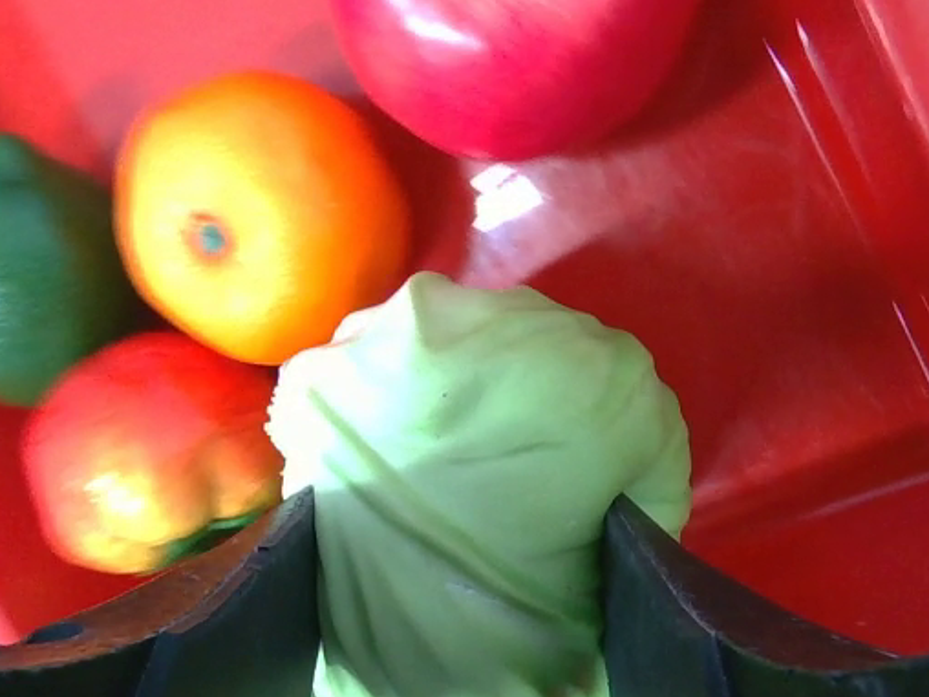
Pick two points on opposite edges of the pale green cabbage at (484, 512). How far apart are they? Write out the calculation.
Physical size ~ 7.0 cm
Opposite edges: (318, 542), (687, 477)
Size in the image = sqrt((687 - 318)**2 + (542 - 477)**2) = 375 px
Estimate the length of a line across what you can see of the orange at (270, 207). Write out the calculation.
Physical size ~ 7.2 cm
Opposite edges: (131, 277), (379, 153)
Size in the image = sqrt((379 - 131)**2 + (277 - 153)**2) = 277 px
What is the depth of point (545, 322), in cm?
13.1
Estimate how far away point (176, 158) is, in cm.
16.8
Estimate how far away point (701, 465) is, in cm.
20.5
